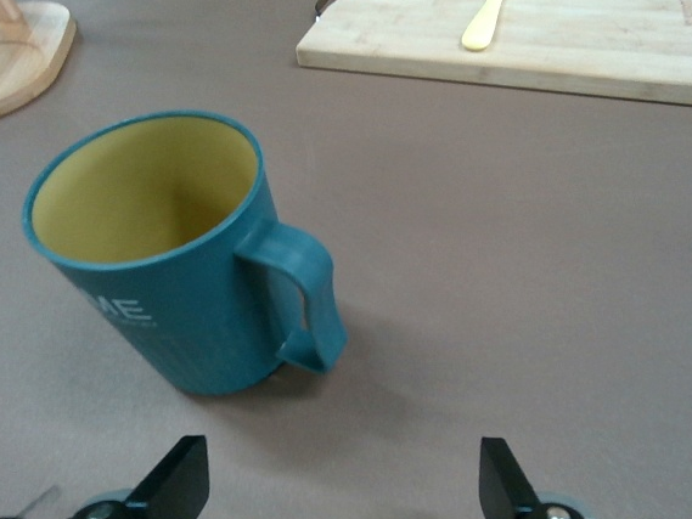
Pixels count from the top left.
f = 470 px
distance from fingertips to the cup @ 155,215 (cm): 13.9
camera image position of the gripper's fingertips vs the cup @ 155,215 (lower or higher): lower
